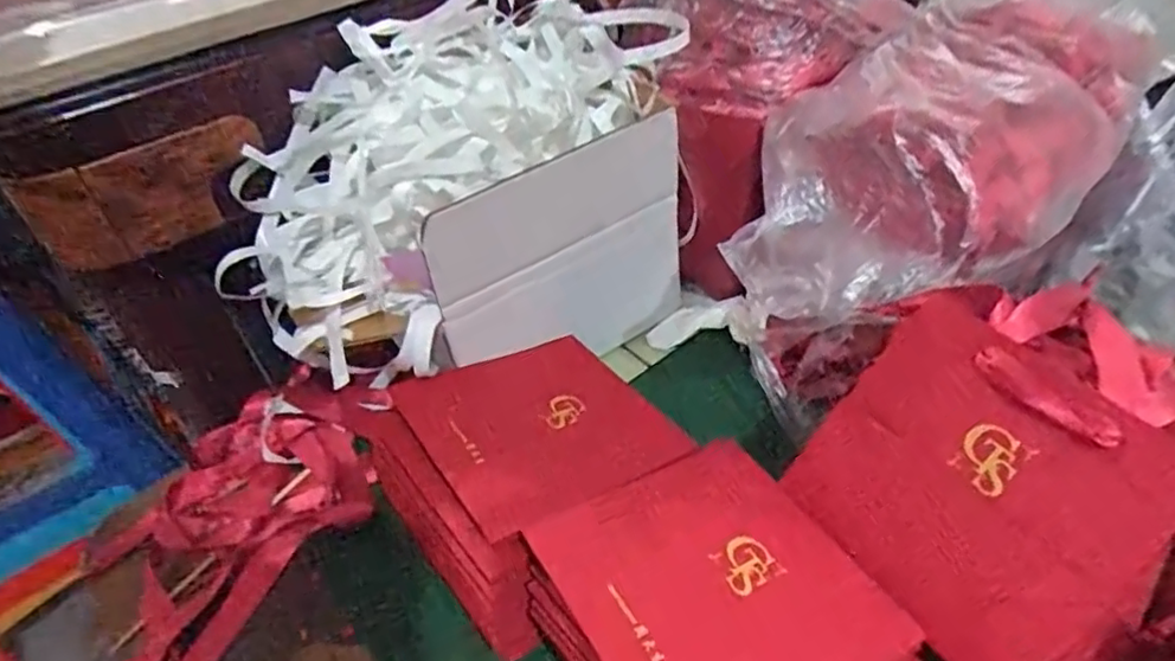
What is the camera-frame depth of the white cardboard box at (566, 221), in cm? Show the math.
Opposite edges: (671, 109), (443, 365)
True span across the line of sight ≈ 23.1 cm
Span in the image = sqrt((671 - 443)^2 + (365 - 109)^2) = 343 px
Focal length ≈ 710 px
Distance = focal length * true span / span in the image = 710 * 23.1 / 343 = 47.8 cm
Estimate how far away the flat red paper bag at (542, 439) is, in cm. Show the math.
Opposite edges: (390, 389), (694, 447)
True span across the line of sight ≈ 19.0 cm
Span in the image = sqrt((694 - 390)^2 + (447 - 389)^2) = 309 px
Distance = focal length * true span / span in the image = 710 * 19.0 / 309 = 43.7 cm
